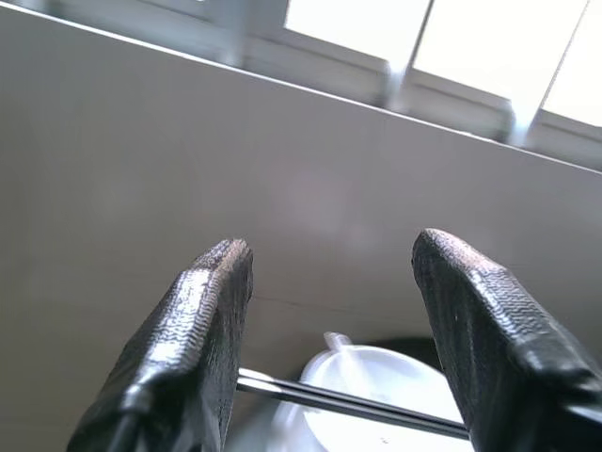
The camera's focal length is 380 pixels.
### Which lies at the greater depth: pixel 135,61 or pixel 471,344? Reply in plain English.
The more distant is pixel 135,61.

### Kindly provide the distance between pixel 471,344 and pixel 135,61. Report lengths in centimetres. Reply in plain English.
Approximately 36.0cm.

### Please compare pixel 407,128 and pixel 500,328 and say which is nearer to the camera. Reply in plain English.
Pixel 500,328, I think.

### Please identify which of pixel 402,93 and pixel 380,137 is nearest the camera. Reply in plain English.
Pretty sure it's pixel 380,137.

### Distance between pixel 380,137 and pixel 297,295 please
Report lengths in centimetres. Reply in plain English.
Estimated: 19.3cm.

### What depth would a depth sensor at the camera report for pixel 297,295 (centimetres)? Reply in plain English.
That's 42.6cm.

